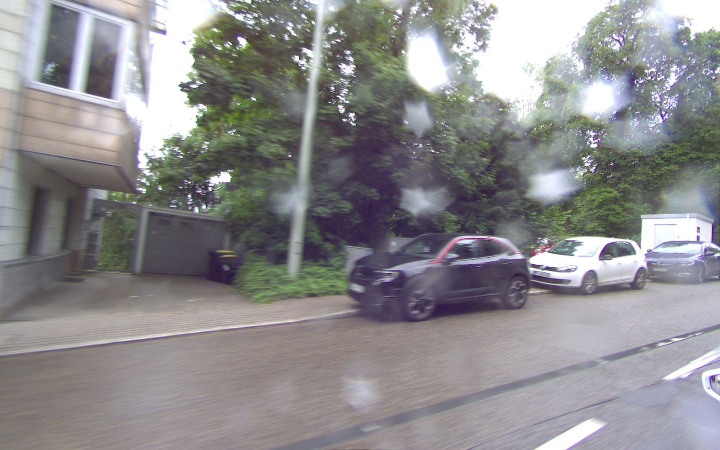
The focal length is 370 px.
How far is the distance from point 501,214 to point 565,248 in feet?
10.1

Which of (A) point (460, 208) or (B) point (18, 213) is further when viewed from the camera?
(A) point (460, 208)

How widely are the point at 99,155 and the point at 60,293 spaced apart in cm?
360

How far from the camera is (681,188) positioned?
30.4 metres

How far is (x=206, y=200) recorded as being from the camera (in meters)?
23.5

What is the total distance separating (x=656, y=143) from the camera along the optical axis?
1220 inches

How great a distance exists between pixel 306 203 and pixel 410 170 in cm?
289

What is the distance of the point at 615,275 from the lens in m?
10.7

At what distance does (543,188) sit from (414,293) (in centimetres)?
889

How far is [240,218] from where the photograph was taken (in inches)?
571

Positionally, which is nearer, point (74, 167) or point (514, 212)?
point (74, 167)

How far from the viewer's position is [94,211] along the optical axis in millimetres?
12222

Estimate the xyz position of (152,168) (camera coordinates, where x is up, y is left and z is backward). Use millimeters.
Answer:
(3264, 12146, -21353)

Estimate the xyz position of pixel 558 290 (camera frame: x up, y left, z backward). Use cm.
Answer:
(-166, -543, -1025)

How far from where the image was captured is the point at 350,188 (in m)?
9.83

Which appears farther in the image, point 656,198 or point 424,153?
point 656,198

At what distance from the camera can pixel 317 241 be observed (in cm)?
993

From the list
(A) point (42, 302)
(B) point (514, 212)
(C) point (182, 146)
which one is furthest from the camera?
(C) point (182, 146)

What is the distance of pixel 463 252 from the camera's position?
7.88 meters

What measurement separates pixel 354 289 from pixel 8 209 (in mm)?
6072

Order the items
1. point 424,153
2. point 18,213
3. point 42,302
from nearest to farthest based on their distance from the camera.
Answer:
point 18,213
point 42,302
point 424,153

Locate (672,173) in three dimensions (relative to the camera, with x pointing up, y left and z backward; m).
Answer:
(4.37, -25.90, -30.87)

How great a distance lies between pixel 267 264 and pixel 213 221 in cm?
614
